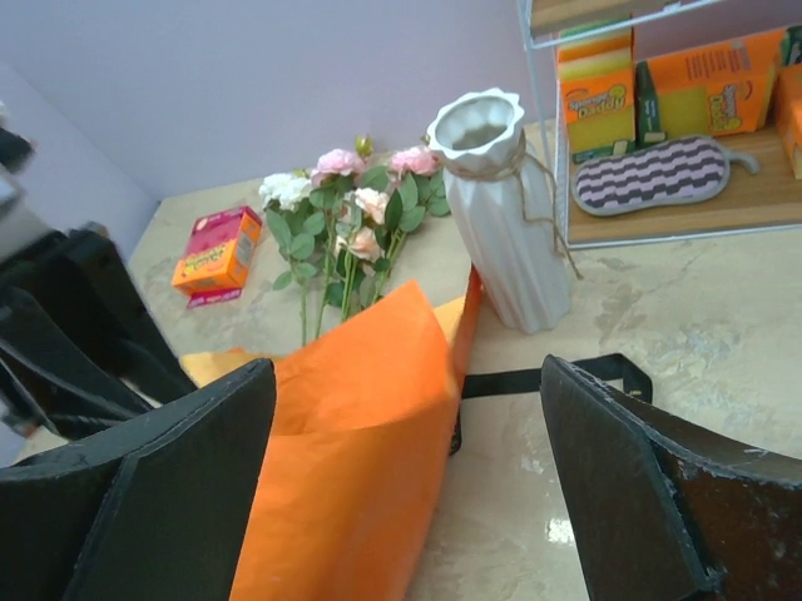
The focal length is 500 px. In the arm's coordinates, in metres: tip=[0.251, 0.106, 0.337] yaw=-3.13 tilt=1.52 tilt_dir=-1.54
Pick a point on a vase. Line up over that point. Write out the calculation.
Vase: pixel (499, 193)
Where the gripper would land: (564, 557)
Offset right in the image: about 0.019 m, ignoring height (the point only appears left of the landing spot because of the viewpoint)
Offset up in the image: about 0.205 m
Image right, in the arm's axes = (cos(yaw), sin(yaw)) = (cos(-3.13), sin(-3.13)) = (-1.000, -0.012)
Image up, in the arm's axes = (-sin(yaw), cos(yaw)) = (0.012, -1.000)
Move = offset right * image right + offset up * image up = 0.019 * (-1.000, -0.012) + 0.205 * (0.012, -1.000) = (-0.017, -0.205) m
Target = tip + move = (0.251, 0.106) + (-0.017, -0.205) = (0.234, -0.099) m
Length of the move = sqrt((-0.017)^2 + (-0.205)^2) = 0.206 m
Lined up before the move (within 0.02 m)? 0.206 >= 0.02, so no
